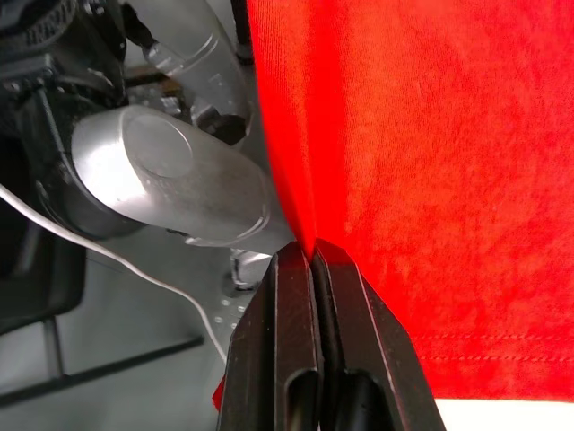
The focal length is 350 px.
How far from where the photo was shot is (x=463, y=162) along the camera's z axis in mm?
105

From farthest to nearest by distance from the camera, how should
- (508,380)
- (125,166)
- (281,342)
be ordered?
1. (125,166)
2. (508,380)
3. (281,342)

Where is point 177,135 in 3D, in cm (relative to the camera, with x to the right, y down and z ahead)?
(-9.2, -6.5, 29.5)

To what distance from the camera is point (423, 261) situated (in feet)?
0.337

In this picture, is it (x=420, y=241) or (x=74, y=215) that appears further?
(x=74, y=215)

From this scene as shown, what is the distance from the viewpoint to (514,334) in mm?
94

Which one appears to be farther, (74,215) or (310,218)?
(74,215)

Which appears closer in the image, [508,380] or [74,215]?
[508,380]

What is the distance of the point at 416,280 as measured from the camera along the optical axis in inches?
4.02

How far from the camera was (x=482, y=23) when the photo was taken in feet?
0.364

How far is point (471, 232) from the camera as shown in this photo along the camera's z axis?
0.334ft

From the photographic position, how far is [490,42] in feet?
0.359

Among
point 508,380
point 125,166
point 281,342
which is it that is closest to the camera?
point 281,342

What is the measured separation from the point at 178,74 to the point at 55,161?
0.319 m

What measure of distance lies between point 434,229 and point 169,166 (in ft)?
0.754

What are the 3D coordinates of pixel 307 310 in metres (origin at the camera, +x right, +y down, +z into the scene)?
(0.004, 0.019, 0.067)

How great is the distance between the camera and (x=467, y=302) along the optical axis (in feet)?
0.324

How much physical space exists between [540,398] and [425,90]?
0.293 feet

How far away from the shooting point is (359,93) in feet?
0.350

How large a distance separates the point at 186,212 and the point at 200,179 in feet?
0.101

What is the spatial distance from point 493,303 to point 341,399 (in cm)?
6.1

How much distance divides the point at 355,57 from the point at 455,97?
0.033 meters

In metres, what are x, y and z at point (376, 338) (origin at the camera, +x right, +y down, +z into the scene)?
(0.016, 0.022, 0.062)
